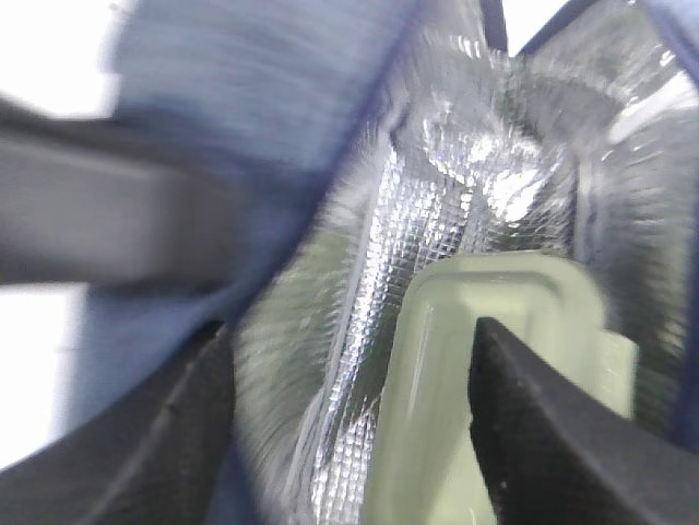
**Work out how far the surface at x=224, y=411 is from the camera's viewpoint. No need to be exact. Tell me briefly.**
11 cm.

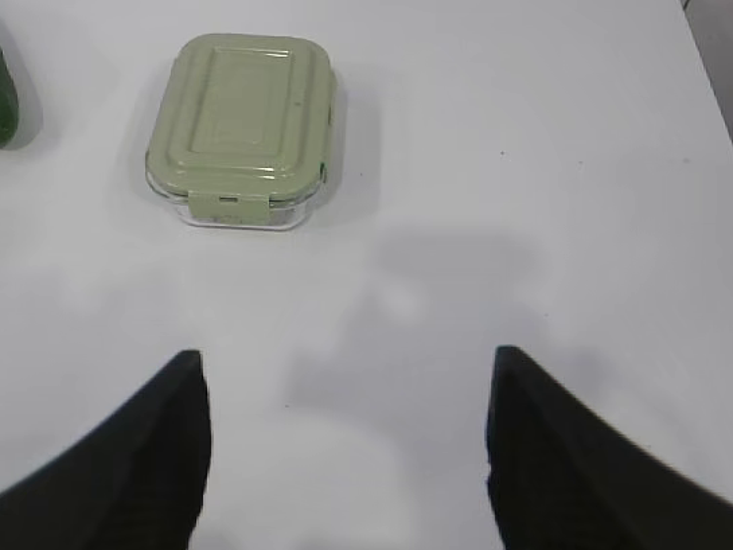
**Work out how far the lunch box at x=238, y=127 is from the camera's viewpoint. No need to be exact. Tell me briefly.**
39 cm.

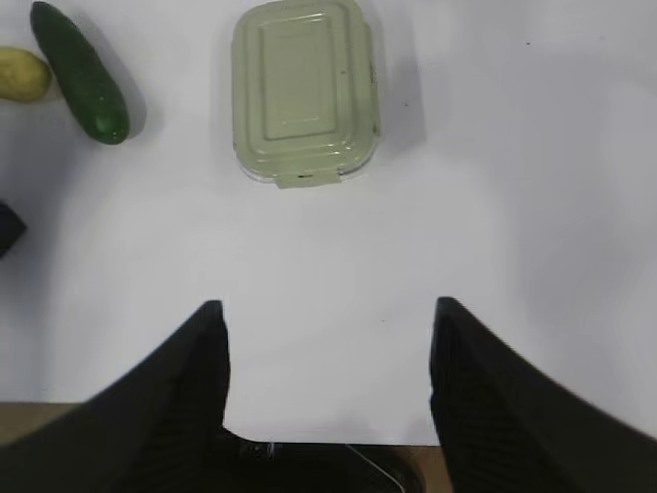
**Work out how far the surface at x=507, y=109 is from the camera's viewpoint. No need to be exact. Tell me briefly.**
39 cm.

